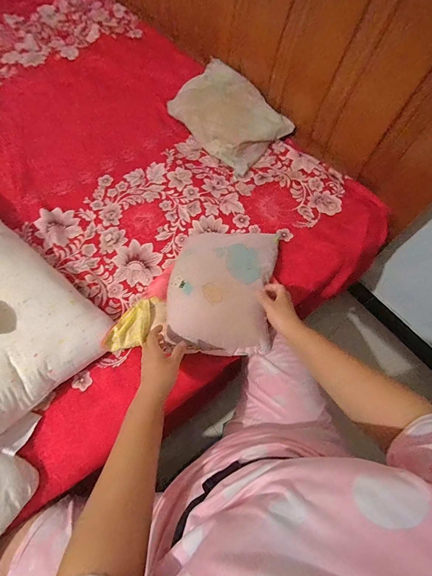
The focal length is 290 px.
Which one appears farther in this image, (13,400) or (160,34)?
(160,34)

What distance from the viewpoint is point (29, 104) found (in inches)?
37.51

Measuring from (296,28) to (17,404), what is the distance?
1.048m

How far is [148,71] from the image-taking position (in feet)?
3.269

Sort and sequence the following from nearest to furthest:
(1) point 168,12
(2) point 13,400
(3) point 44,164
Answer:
(2) point 13,400 < (3) point 44,164 < (1) point 168,12

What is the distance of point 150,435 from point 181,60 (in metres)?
1.138

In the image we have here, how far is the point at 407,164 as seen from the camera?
816 millimetres

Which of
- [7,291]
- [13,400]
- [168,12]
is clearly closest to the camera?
[13,400]

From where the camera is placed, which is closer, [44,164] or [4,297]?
[4,297]

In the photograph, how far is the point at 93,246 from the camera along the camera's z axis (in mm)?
752

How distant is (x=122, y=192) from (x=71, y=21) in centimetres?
87.7

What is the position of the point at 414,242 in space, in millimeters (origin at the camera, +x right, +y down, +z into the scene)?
(648, -149, 960)

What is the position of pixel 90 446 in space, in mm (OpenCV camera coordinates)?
(-240, 302, 562)

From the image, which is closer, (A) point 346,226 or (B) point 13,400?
(B) point 13,400

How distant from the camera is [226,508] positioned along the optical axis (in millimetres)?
304

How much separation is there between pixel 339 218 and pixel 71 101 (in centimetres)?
92.8

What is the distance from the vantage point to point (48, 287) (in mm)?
600

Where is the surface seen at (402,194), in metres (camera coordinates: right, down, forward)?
(0.562, -0.282, 0.886)

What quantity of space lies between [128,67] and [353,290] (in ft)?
3.843

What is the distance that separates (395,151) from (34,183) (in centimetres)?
100.5

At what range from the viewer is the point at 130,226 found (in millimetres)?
780

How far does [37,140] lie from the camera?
2.953ft

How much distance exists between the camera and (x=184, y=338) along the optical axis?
0.589m
